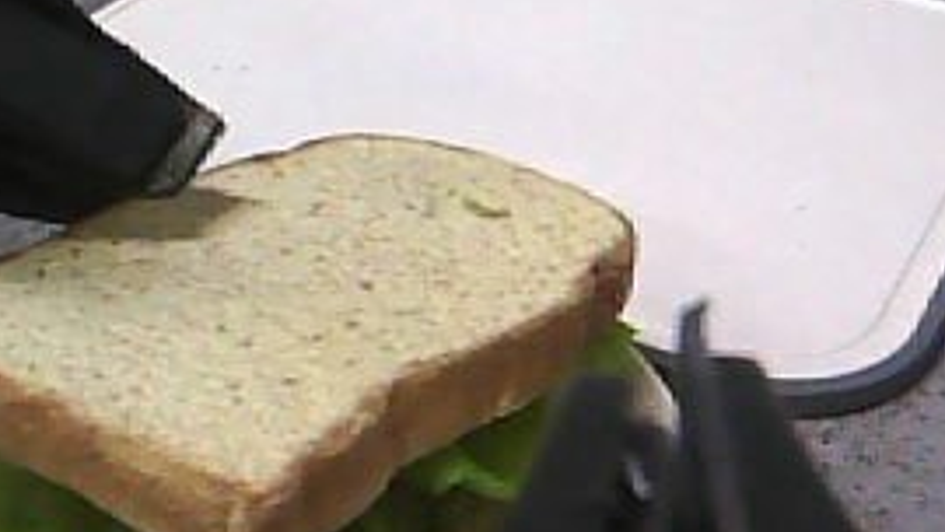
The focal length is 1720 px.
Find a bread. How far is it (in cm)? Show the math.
Position in the image: (218, 358)
Edge pixels: (26, 464), (620, 216)
Apparent size = sqrt((620 - 26)**2 + (464 - 216)**2) = 644 px
Actual size ~ 13.5 cm
Depth = focal length * actual size / apparent size = 1720 * 13.5 / 644 = 36.1 cm
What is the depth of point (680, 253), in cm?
47.6
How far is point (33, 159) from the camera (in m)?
0.376
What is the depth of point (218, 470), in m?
0.298
